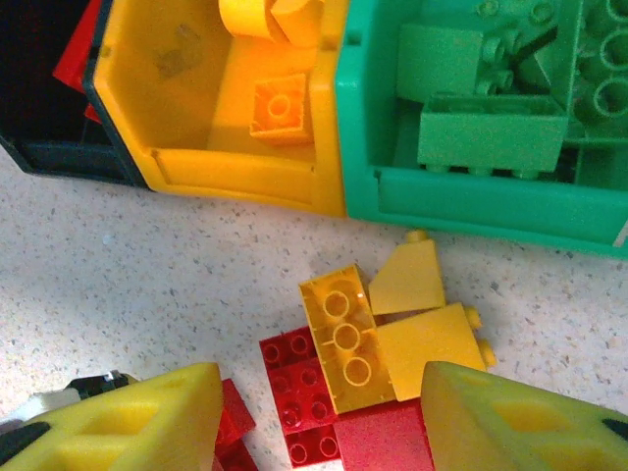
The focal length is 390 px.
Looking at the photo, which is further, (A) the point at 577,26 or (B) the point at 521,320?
(B) the point at 521,320

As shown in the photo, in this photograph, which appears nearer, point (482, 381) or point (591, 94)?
point (482, 381)

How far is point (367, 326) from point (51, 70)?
0.278 metres

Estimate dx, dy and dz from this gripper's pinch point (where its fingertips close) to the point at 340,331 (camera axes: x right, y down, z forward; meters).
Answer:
(0.010, 0.009, 0.091)

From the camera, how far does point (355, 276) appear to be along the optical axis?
182 mm

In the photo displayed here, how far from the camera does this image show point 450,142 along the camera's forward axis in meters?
0.140

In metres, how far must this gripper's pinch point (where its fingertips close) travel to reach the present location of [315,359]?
0.098

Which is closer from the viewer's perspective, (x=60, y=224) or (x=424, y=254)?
(x=424, y=254)

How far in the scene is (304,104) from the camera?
20.2 cm

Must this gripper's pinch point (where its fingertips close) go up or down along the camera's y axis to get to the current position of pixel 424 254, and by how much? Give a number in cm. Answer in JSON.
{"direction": "up", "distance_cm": 2.8}

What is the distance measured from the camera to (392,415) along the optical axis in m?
0.161

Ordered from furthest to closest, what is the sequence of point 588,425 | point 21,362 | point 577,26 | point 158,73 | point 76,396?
point 21,362, point 158,73, point 76,396, point 577,26, point 588,425

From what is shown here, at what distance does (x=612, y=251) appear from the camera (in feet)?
0.462

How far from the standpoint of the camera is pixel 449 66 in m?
0.158

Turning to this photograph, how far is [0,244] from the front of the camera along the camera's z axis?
31.6 cm

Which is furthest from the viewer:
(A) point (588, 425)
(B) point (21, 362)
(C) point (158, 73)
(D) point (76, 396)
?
(B) point (21, 362)

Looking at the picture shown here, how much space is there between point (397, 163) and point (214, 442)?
0.156m

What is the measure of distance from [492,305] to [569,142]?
79 mm

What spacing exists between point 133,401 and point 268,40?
232mm

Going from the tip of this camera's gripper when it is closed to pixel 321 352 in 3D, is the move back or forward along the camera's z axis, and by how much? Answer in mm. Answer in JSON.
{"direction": "forward", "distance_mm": 90}

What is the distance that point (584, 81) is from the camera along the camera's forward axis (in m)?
0.139

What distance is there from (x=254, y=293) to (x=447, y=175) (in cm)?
12.9

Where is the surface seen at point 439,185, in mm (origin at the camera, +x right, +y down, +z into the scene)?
(49, -21, 152)

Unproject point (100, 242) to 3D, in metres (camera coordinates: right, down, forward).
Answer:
(-0.156, 0.002, 0.276)

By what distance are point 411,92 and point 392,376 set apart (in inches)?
5.00

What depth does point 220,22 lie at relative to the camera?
23.9 cm

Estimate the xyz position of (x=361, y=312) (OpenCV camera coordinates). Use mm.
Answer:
(22, 35, 182)
